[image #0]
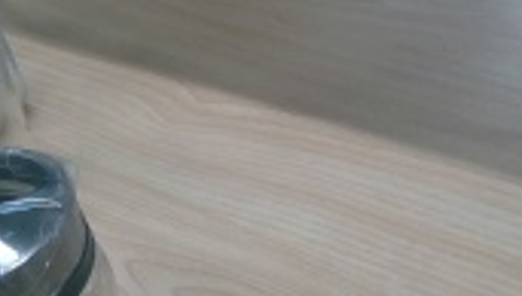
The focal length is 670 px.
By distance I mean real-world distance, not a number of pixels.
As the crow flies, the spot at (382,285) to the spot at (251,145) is 137 millimetres.
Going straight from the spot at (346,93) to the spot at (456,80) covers 74 millimetres.
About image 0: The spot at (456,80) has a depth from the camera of 451 millimetres.
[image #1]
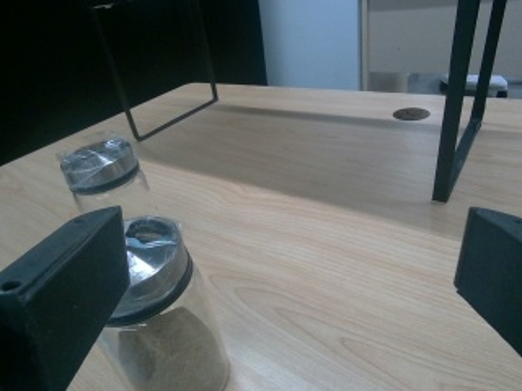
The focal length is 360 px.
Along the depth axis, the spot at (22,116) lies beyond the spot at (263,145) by 502 millimetres.
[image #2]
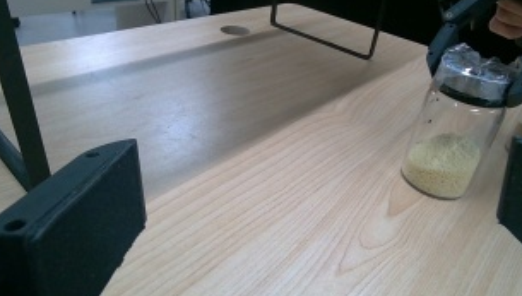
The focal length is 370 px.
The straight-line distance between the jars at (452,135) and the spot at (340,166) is 114 millimetres.
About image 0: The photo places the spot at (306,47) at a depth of 514 millimetres.
